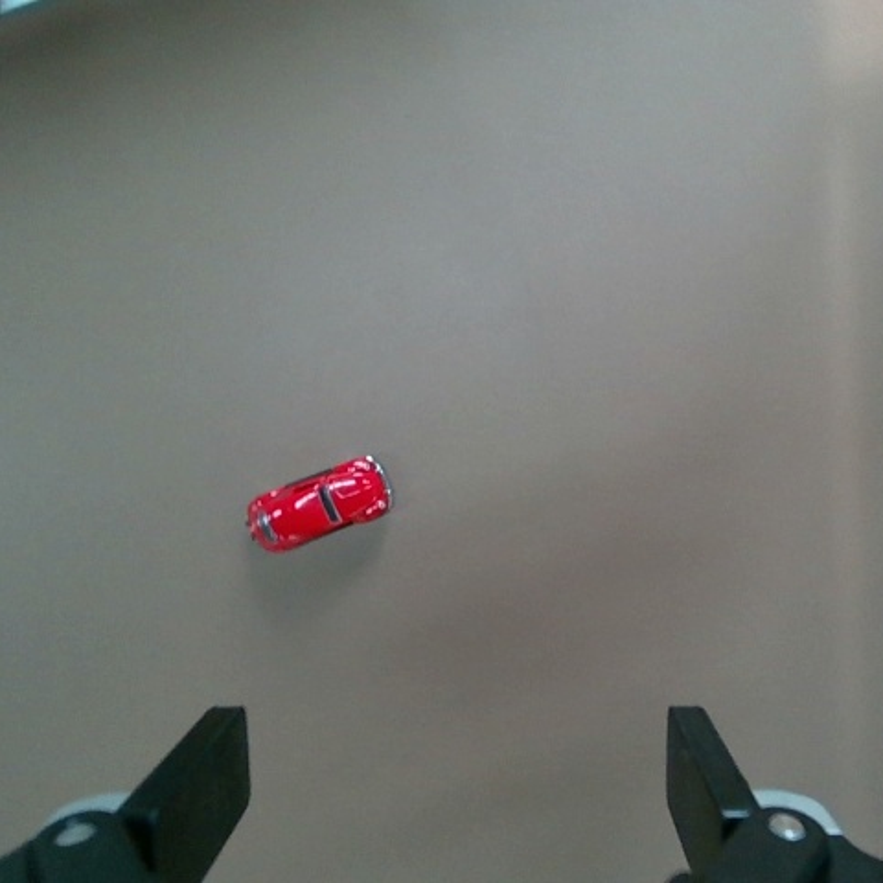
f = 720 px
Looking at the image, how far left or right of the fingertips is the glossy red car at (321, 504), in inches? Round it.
5 in to the left.
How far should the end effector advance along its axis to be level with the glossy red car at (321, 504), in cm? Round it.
36 cm.
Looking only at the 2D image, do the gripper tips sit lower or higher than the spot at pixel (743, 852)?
Higher.
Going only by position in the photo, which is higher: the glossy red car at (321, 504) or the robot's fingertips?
The glossy red car at (321, 504).
